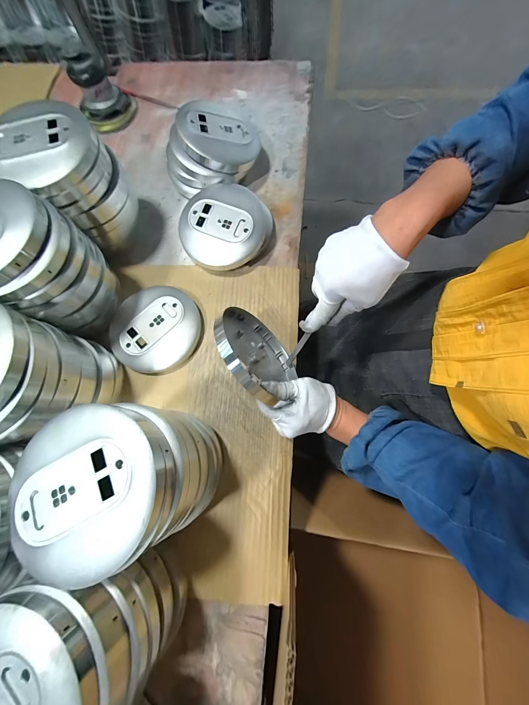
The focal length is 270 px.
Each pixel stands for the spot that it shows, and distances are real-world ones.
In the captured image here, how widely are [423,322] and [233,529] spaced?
36.5 cm

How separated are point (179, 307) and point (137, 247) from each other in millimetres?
162

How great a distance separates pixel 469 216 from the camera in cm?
26.7

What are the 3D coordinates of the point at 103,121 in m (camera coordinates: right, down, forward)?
(-0.324, -0.466, 0.543)

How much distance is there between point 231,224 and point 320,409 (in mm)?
300

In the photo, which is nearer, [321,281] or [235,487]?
[321,281]

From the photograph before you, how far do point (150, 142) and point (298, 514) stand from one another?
0.733 m

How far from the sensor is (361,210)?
1.262 m

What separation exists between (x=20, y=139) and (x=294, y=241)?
37.2cm

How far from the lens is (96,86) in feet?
1.625

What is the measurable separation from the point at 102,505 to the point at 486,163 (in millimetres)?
423

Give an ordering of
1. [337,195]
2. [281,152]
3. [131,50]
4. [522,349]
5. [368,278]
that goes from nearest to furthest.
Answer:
[522,349], [368,278], [281,152], [131,50], [337,195]

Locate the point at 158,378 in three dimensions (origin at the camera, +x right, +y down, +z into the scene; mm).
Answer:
(-155, 38, 396)

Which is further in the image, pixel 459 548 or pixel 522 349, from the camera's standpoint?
pixel 459 548

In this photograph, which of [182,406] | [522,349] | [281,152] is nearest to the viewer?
[522,349]

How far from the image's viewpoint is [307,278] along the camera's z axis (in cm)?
119.3

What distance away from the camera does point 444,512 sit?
0.270 m

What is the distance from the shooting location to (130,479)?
21.3cm

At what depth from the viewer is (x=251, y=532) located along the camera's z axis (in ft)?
1.089

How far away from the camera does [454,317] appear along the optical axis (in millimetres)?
251

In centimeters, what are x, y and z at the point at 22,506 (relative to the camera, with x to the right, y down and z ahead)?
(-19.8, 12.6, 22.0)

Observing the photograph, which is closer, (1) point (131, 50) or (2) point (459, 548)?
(2) point (459, 548)

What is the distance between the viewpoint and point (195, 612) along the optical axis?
314 mm
